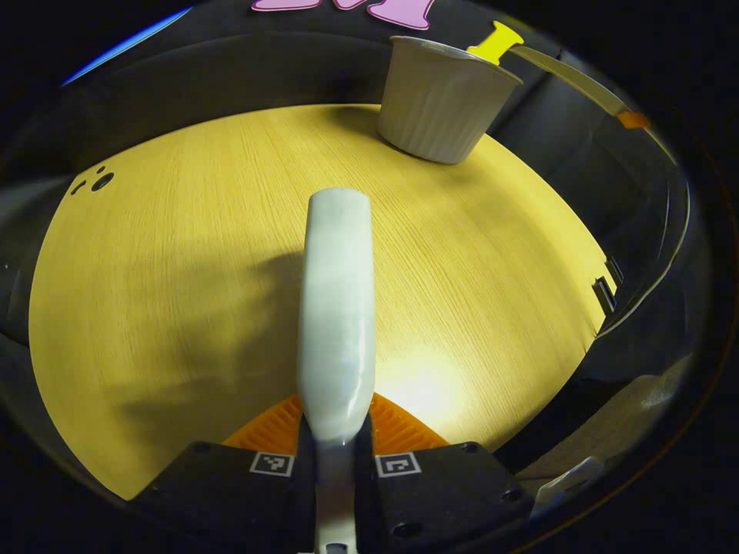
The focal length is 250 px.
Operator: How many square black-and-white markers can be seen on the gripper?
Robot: There are two square markers on the gripper.
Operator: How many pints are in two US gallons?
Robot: 16 pints
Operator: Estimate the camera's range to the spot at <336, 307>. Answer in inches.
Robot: 4.3 inches
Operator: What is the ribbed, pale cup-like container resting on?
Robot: The wooden tabletop
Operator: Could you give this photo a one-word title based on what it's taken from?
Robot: Gripper
